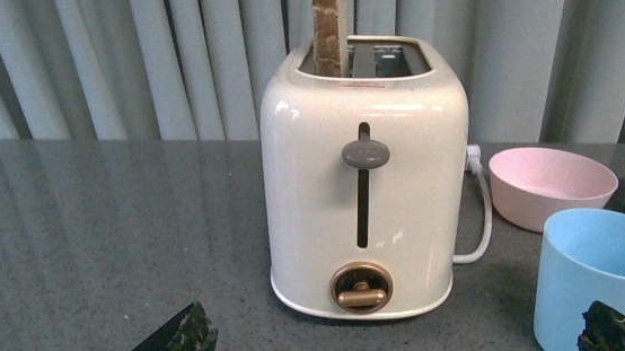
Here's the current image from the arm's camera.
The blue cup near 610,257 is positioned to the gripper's right.
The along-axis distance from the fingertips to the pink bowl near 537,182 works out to 362 millimeters.
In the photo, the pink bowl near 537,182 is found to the right of the gripper.
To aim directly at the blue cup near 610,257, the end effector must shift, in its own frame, down.
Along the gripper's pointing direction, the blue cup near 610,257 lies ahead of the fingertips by 166 millimeters.
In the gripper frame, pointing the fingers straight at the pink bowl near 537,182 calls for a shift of 198 millimeters right and 145 millimeters down.
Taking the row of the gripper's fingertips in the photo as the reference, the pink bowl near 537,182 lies above it.
